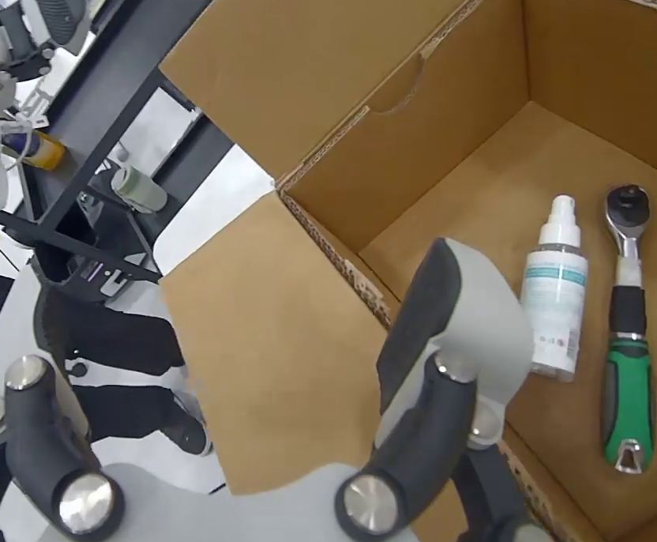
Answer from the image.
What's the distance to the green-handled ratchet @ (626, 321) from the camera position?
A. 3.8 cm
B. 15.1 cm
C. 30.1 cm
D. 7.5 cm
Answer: C
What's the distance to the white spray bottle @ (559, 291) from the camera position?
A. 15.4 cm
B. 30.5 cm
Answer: B
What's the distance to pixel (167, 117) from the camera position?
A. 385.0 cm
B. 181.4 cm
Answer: B
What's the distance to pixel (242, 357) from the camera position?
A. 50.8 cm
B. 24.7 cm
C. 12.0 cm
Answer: B
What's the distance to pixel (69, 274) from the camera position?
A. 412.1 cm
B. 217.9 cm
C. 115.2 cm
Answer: C
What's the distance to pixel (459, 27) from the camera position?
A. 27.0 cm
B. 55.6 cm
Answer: A
